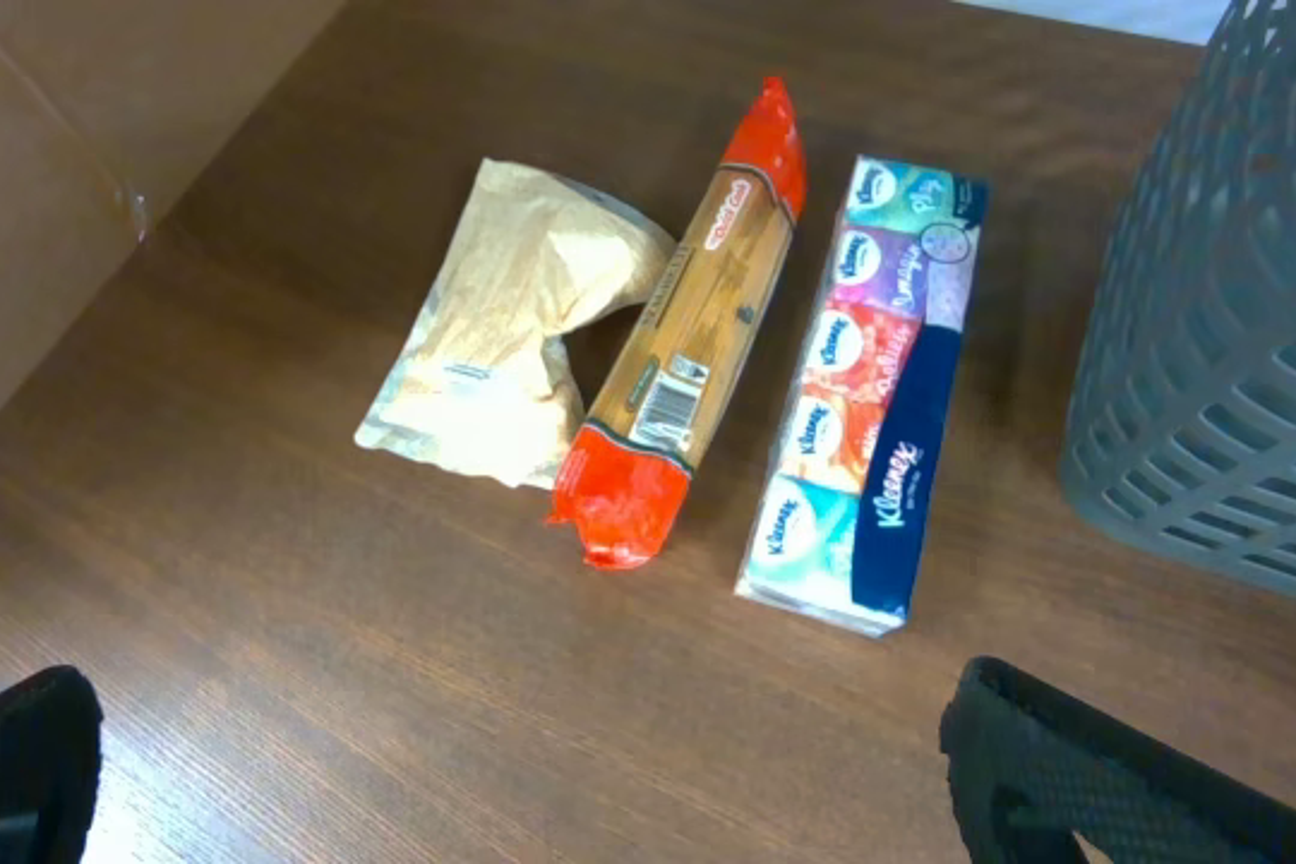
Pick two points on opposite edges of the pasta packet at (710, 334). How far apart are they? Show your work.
Actual span ≈ 6.5 cm
Opposite edges: (648, 304), (747, 353)
Span in the image = √((747 − 648)² + (353 − 304)²) = 110 px
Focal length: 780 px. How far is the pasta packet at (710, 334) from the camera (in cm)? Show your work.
Distance = focal length × actual span / span in the image = 780 × 6.5 / 110 = 46.1 cm
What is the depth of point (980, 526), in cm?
41.0
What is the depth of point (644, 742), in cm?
38.6
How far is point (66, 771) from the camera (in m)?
0.088
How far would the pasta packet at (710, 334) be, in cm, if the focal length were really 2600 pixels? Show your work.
Distance = focal length × actual span / span in the image = 2600 × 6.5 / 110 = 153.6 cm
